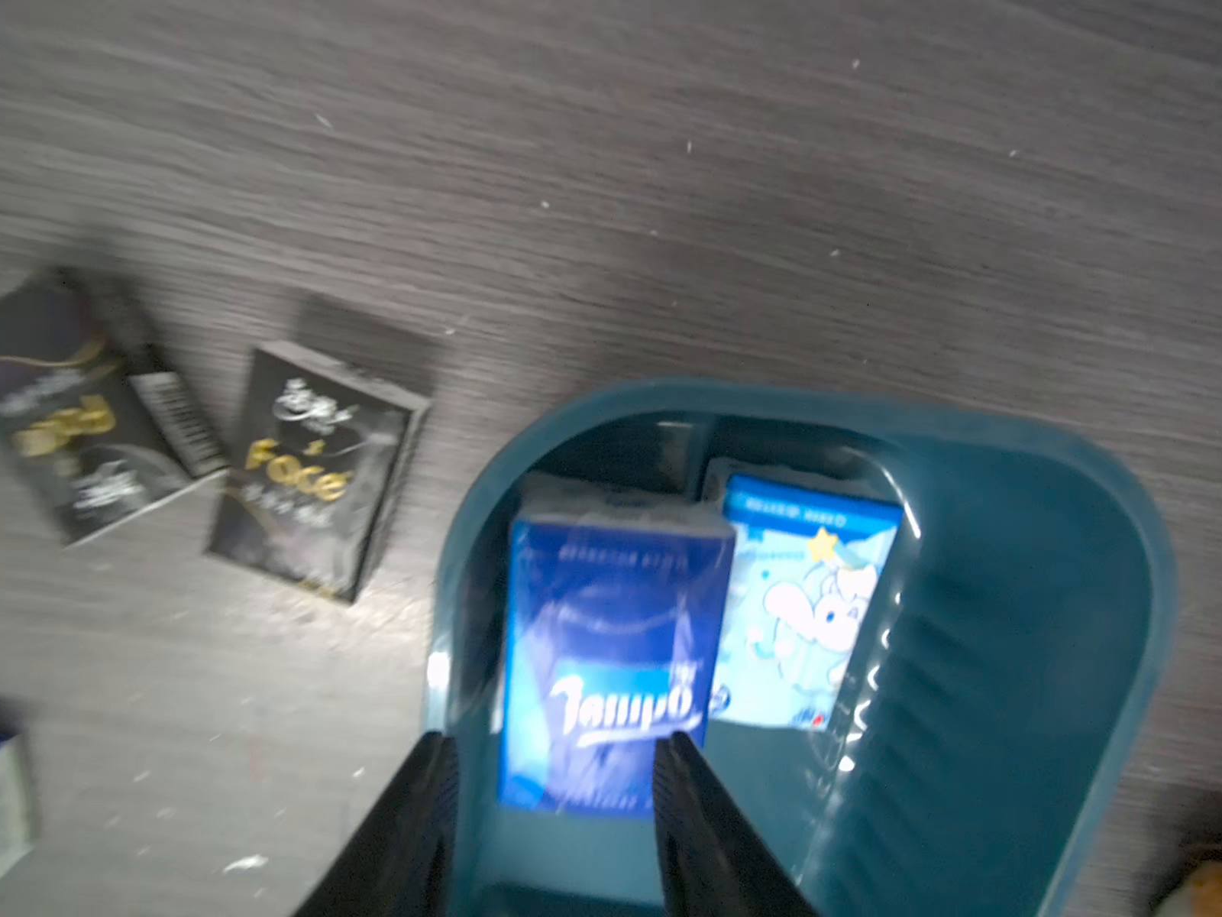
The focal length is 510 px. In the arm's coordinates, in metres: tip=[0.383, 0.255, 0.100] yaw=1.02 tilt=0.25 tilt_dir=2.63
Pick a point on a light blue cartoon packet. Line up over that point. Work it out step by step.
Light blue cartoon packet: pixel (803, 604)
Spot straight below the gripper: (572, 669)
Gap right in the picture: about 0.066 m
Gap up in the picture: about 0.001 m
Picture right, in the arm's axes = (cos(yaw), sin(yaw)) = (cos(1.02), sin(1.02)) = (0.523, 0.852)
Picture up, in the arm's axes = (-sin(yaw), cos(yaw)) = (-0.852, 0.523)
Move = gap right * picture right + gap up * picture up = 0.066 * (0.523, 0.852) + 0.001 * (-0.852, 0.523) = (0.034, 0.057) m
Goal = tip + move = (0.383, 0.255) + (0.034, 0.057) = (0.417, 0.312) m
Distance to move = sqrt(0.034^2 + 0.057^2) = 0.066 m
Already lined up (within 0.02 m)? 0.066 >= 0.02, so no
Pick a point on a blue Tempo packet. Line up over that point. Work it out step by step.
Blue Tempo packet: pixel (613, 635)
Spot straight below the gripper: (572, 669)
Gap right in the picture: about 0.009 m
Gap up in the picture: about 0.008 m
Picture right, in the arm's axes = (cos(yaw), sin(yaw)) = (cos(1.02), sin(1.02)) = (0.523, 0.852)
Picture up, in the arm's axes = (-sin(yaw), cos(yaw)) = (-0.852, 0.523)
Move = gap right * picture right + gap up * picture up = 0.009 * (0.523, 0.852) + 0.008 * (-0.852, 0.523) = (-0.002, 0.012) m
Goal = tip + move = (0.383, 0.255) + (-0.002, 0.012) = (0.381, 0.267) m
Distance to move = sqrt((-0.002)^2 + 0.012^2) = 0.012 m
Already lined up (within 0.02 m)? 0.012 < 0.02, so yes
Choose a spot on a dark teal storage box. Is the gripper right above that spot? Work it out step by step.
Dark teal storage box: pixel (1049, 635)
Spot straight below the gripper: (572, 669)
Gap right in the picture: about 0.125 m
Gap up in the picture: about 0.001 m
Picture right, in the arm's axes = (cos(yaw), sin(yaw)) = (cos(1.02), sin(1.02)) = (0.523, 0.852)
Picture up, in the arm's axes = (-sin(yaw), cos(yaw)) = (-0.852, 0.523)
Move = gap right * picture right + gap up * picture up = 0.125 * (0.523, 0.852) + 0.001 * (-0.852, 0.523) = (0.065, 0.107) m
Goal = tip + move = (0.383, 0.255) + (0.065, 0.107) = (0.448, 0.362) m
Distance to move = sqrt(0.065^2 + 0.107^2) = 0.125 m
Lined up (within 0.02 m)? 0.125 >= 0.02, so no
